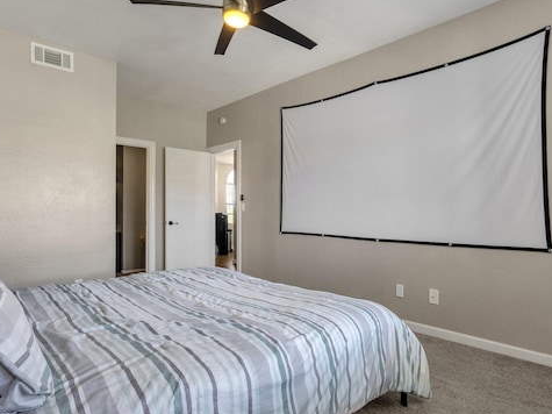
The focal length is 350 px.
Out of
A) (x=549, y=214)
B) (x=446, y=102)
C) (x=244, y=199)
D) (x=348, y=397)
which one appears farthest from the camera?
(x=244, y=199)

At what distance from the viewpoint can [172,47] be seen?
11.0ft

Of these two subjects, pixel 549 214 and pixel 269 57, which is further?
pixel 269 57

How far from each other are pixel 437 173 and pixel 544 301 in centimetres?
117

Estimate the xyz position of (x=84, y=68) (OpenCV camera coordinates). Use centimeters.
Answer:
(-189, -137, 347)

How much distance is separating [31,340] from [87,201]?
2719mm

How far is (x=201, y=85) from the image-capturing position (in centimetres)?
436

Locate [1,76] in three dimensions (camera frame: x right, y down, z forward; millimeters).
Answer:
(-2377, -1133, 3057)

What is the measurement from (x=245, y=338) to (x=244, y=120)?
3901mm

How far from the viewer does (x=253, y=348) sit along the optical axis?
1.29 metres

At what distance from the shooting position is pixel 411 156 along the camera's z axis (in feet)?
10.0

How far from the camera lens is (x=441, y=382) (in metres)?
2.14

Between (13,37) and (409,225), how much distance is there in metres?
3.86

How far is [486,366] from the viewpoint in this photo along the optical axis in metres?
2.34

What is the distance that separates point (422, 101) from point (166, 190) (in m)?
3.47

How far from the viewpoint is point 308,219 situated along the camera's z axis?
155 inches

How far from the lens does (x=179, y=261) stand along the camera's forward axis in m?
4.98

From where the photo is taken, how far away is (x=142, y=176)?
20.3 feet

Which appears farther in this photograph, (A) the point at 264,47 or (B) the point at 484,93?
(A) the point at 264,47

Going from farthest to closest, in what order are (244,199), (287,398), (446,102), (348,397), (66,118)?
(244,199), (66,118), (446,102), (348,397), (287,398)

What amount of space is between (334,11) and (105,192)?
275 centimetres

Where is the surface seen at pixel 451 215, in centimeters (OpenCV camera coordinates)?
(142, 7, 281)

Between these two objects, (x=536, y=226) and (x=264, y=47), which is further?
(x=264, y=47)
